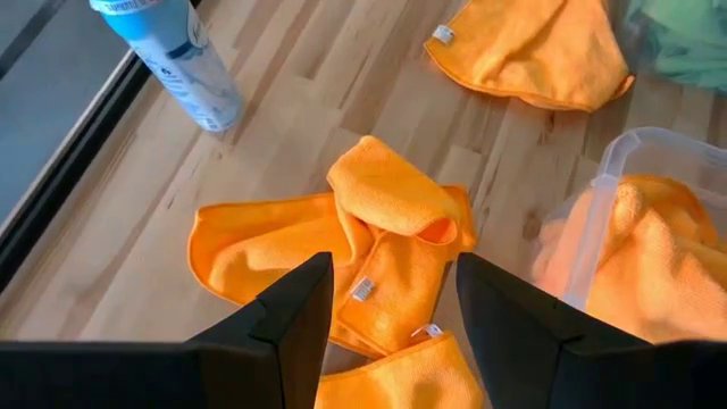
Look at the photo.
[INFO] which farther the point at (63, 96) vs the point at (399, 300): The point at (63, 96).
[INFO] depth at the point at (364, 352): 34.5 cm.
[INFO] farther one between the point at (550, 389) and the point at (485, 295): The point at (485, 295).
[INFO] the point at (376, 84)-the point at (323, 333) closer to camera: The point at (323, 333).
